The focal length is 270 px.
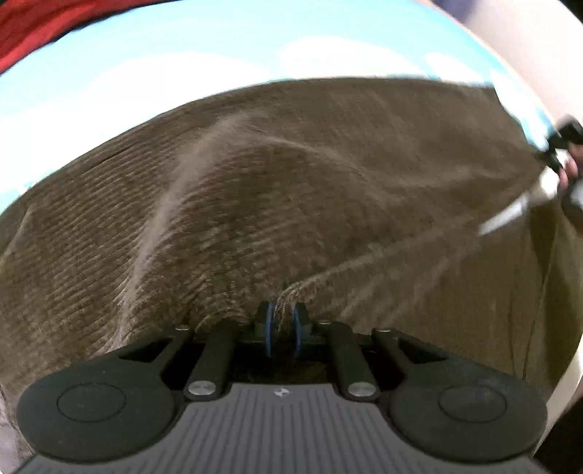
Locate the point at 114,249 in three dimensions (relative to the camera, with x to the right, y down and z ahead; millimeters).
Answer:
(-117, 4, 160)

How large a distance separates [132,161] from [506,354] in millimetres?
371

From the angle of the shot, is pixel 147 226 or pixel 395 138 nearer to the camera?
pixel 147 226

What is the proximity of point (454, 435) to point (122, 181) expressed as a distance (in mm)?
232

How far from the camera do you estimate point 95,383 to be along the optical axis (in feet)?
0.169

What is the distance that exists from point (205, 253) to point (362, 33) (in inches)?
18.12

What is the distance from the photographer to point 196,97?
0.228m

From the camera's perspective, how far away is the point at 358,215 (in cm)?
18.3

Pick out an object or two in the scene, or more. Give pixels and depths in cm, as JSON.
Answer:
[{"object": "blue bedspread", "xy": [153, 47], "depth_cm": 26.4}]

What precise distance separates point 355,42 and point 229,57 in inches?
8.18

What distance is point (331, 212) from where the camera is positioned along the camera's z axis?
17.8 cm

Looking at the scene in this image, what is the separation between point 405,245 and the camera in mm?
188

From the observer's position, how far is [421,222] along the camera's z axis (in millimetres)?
200

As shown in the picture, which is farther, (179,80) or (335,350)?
(179,80)

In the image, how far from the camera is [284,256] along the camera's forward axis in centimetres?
15.6

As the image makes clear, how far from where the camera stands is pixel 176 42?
0.274 meters

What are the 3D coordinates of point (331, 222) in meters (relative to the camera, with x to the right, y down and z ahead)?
(0.030, -0.014, 0.176)
